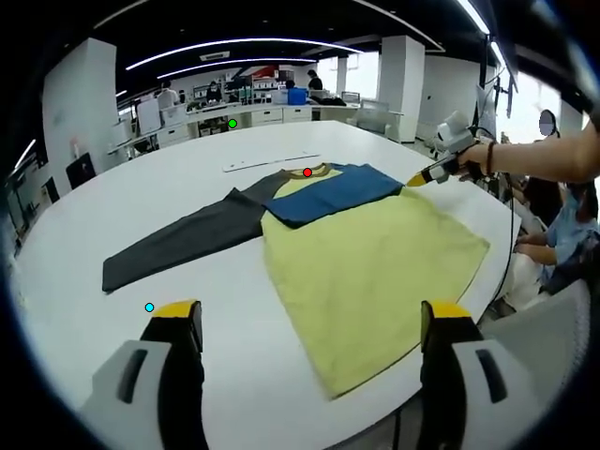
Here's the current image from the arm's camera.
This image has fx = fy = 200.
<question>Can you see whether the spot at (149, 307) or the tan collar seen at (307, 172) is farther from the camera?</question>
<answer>The tan collar seen at (307, 172)</answer>
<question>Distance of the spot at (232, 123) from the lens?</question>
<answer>404.5 cm</answer>
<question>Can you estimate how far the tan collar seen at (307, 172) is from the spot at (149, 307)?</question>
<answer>43.2 cm</answer>
